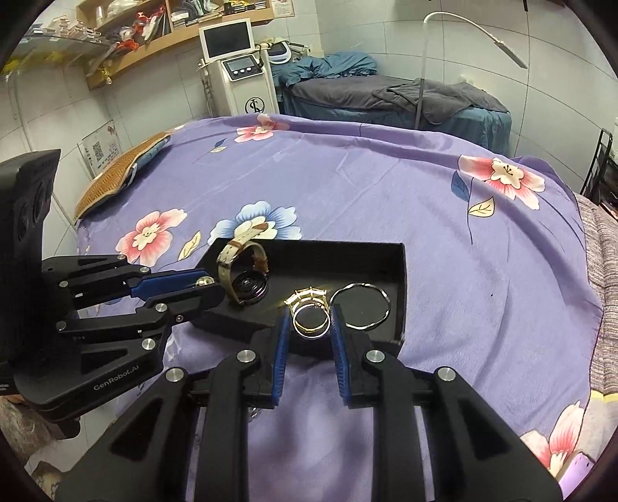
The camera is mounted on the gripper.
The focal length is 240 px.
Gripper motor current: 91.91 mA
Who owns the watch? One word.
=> Unknown
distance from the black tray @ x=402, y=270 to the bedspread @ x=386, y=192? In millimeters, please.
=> About 175 mm
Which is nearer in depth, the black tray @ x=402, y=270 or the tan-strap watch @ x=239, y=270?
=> The black tray
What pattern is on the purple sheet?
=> Large flowers and leaves
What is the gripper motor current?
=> 91.91 mA
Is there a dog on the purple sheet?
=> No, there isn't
